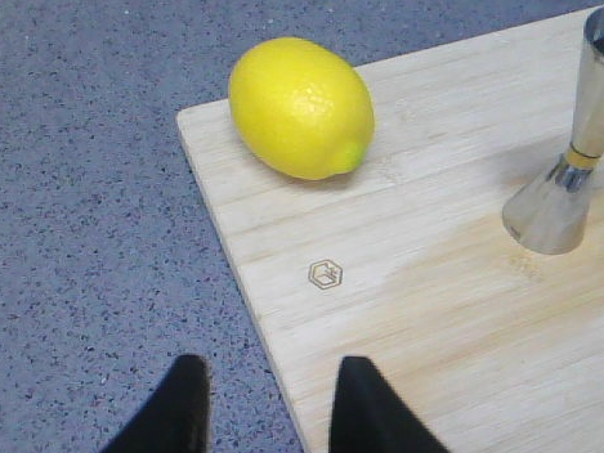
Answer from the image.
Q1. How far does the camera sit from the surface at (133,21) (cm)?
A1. 45.1 cm

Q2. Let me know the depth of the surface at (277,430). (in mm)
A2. 283 mm

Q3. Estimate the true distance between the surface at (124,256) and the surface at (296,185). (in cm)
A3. 9.9 cm

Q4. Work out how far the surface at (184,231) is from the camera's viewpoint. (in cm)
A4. 34.5 cm

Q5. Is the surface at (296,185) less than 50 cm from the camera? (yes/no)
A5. Yes

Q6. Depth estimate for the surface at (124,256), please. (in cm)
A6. 33.3 cm

